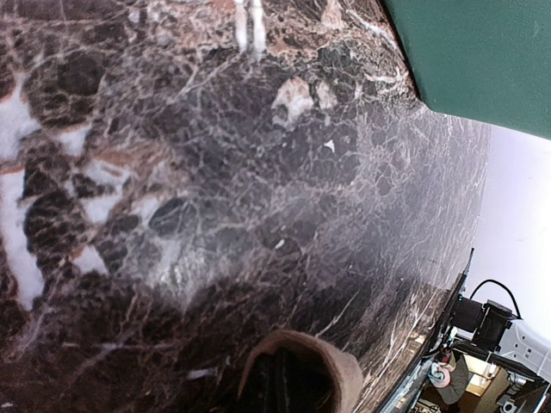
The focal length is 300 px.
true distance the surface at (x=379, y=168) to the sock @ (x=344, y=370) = 8.3 cm
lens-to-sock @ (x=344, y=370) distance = 8.5 cm
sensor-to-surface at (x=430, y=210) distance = 20.0 cm
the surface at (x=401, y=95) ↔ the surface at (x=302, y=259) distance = 9.2 cm
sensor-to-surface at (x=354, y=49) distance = 9.1 cm
